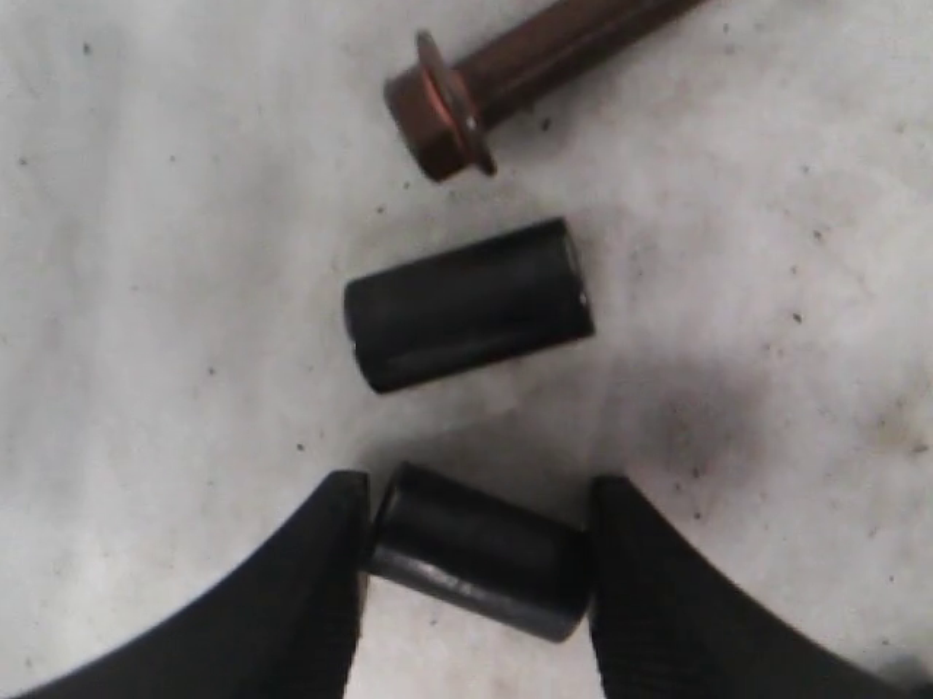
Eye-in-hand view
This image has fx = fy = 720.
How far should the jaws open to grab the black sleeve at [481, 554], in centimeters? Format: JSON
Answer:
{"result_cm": 1.6}
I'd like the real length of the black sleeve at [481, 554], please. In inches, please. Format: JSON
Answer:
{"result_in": 1.3}
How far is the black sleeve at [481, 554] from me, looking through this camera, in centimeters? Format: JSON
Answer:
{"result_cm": 10.6}
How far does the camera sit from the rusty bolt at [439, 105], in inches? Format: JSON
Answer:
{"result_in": 3.6}
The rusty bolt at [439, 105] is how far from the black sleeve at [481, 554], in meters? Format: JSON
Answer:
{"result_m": 0.064}
